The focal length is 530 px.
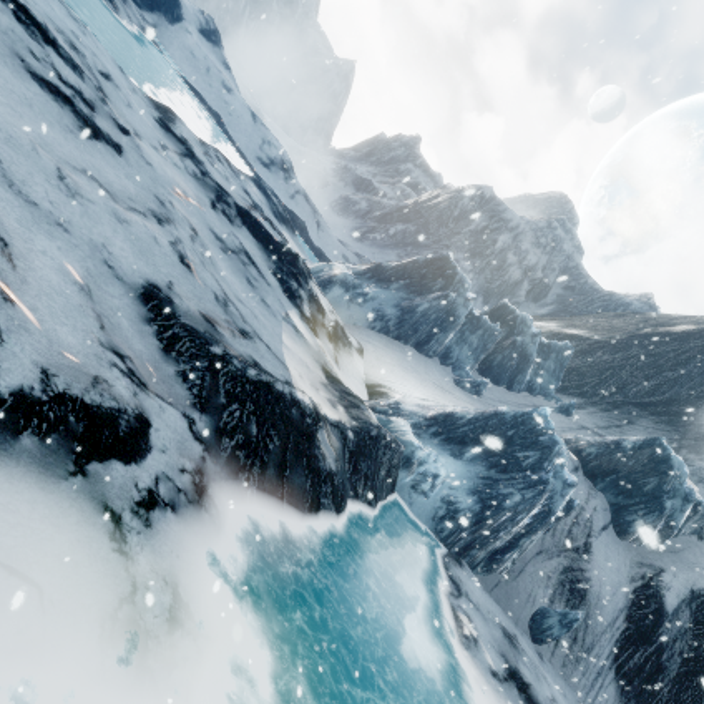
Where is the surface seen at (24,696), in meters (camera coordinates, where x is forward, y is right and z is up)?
(3.60, -2.54, -2.66)

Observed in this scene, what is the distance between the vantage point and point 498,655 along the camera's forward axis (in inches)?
587

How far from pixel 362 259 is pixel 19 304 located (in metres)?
58.3

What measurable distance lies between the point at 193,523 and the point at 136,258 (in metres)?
5.64

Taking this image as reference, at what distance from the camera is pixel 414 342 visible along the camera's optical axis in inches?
1275

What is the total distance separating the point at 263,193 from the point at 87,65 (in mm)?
20038

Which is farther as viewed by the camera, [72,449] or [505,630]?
[505,630]

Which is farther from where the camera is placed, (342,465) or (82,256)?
(342,465)

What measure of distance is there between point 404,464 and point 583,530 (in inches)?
457

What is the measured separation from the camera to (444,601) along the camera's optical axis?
14638 millimetres

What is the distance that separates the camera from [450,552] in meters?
19.1

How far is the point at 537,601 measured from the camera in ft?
69.2

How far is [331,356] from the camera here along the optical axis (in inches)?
830

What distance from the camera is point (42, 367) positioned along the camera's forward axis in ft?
18.3

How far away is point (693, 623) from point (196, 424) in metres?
26.6

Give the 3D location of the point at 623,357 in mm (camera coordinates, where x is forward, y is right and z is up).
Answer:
(42822, 20497, -778)

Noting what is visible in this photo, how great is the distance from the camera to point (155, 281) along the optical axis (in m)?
10.00

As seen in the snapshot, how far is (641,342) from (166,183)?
3977 cm

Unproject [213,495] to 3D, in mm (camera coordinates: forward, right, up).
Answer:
(7495, -2064, -2137)

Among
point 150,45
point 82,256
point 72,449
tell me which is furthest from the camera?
point 150,45

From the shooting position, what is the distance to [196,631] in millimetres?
5482

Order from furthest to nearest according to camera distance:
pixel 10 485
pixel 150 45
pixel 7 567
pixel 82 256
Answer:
pixel 150 45 > pixel 82 256 > pixel 10 485 > pixel 7 567

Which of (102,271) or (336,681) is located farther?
(102,271)
